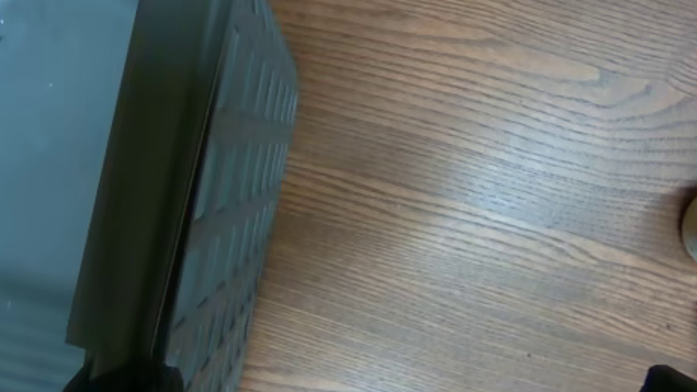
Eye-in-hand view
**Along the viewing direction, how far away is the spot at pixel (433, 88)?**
36.1 cm

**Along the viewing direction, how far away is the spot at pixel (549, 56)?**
34.8 cm

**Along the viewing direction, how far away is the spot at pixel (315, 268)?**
38.3 cm

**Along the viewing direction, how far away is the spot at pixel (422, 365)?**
37.8 cm

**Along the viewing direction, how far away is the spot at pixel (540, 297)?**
36.2 cm

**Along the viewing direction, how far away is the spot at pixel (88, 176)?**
38.2 cm

